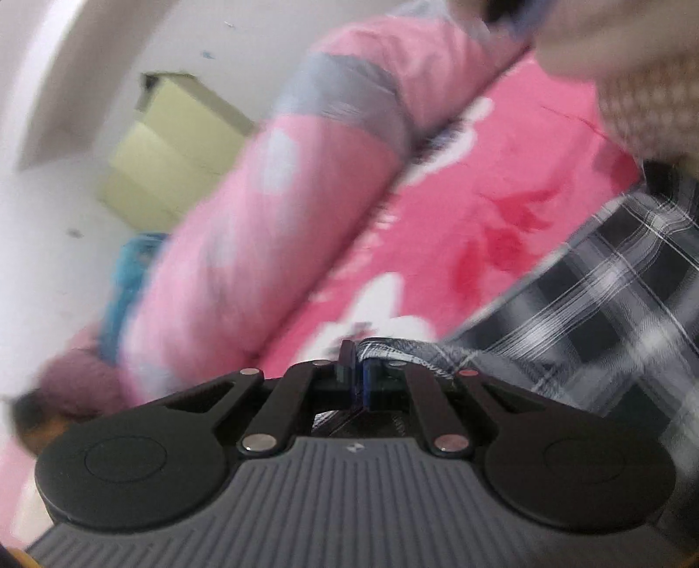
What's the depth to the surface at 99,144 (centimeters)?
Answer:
About 199.1 cm
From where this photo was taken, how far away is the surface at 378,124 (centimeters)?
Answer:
About 44.2 cm
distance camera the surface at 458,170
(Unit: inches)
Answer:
About 14.3 in
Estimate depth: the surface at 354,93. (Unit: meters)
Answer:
About 0.426 m
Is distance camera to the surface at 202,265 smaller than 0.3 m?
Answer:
No
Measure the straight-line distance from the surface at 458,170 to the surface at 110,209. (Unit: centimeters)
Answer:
About 253.9 cm
